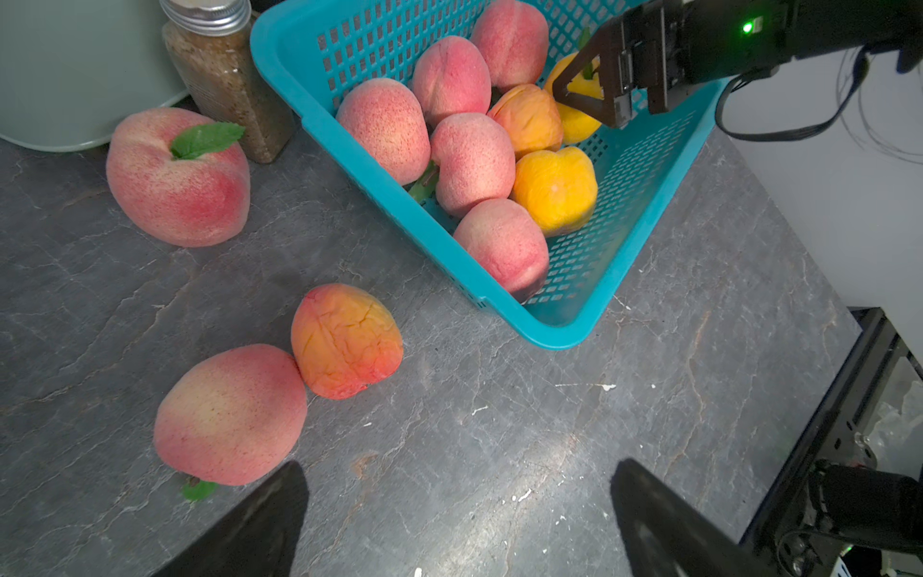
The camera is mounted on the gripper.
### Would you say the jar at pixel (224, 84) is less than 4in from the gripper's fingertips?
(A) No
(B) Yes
A

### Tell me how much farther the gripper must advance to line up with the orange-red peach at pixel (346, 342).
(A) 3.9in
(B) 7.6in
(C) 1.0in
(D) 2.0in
A

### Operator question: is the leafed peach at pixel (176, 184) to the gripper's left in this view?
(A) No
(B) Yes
B

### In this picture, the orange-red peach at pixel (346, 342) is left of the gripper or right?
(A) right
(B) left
B

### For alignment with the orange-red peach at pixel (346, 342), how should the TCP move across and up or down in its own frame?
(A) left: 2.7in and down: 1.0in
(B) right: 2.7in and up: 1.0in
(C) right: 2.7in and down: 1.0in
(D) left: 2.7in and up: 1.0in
A

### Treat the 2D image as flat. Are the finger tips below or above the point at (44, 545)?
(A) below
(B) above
B

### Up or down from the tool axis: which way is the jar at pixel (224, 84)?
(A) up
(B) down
A

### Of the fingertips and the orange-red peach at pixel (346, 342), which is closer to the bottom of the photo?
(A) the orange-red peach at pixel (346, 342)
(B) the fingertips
B

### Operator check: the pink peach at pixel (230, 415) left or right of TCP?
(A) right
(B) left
B

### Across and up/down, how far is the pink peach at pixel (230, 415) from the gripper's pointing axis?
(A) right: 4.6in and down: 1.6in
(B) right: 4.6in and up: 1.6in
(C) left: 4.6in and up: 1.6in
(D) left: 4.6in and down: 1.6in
D

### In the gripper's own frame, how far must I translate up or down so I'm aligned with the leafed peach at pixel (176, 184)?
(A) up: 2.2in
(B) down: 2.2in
A

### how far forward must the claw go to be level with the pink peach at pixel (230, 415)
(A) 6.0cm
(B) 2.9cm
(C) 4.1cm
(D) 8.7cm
A

